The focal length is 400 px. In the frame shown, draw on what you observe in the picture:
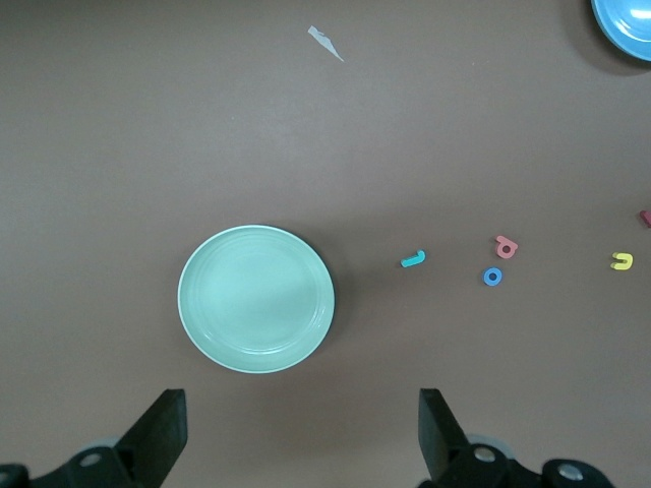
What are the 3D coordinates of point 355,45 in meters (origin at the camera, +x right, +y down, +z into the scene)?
(0.032, -0.243, 0.468)

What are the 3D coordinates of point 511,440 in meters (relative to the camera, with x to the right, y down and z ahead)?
(0.275, 0.290, 0.590)

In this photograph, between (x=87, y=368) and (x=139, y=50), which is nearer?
(x=139, y=50)

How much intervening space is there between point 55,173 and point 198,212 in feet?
0.584

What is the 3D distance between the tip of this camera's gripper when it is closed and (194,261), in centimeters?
36.4

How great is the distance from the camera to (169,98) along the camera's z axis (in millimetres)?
469

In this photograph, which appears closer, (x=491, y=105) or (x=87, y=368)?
(x=491, y=105)

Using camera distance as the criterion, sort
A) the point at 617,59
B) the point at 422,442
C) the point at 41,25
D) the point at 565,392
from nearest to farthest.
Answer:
the point at 422,442, the point at 41,25, the point at 617,59, the point at 565,392

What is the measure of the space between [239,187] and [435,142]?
0.832ft

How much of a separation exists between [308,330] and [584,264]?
0.390 m

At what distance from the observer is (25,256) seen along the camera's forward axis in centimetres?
49.7

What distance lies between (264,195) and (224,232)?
6.9 centimetres

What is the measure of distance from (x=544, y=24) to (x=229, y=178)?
0.428 metres

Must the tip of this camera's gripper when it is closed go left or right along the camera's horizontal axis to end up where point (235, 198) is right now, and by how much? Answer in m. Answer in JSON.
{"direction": "left", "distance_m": 0.107}

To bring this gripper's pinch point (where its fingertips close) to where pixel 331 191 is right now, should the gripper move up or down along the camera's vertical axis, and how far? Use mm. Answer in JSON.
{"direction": "up", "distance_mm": 135}

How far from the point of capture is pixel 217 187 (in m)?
0.493

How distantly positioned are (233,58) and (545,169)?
0.416 metres

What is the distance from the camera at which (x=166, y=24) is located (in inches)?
17.81

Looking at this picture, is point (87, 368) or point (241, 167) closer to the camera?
point (241, 167)

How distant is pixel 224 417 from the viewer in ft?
1.829

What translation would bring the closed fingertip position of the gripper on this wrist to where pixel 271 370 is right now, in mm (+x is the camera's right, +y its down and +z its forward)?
(-66, 100, 357)

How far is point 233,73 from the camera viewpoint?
1.533 ft

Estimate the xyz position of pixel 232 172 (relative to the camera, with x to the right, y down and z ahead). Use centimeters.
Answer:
(-12.0, -9.5, 49.1)

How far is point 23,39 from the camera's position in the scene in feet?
1.469

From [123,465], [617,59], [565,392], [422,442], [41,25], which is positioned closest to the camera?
[123,465]

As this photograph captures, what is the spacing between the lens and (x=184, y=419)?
0.152 m

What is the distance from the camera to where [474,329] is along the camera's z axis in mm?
551
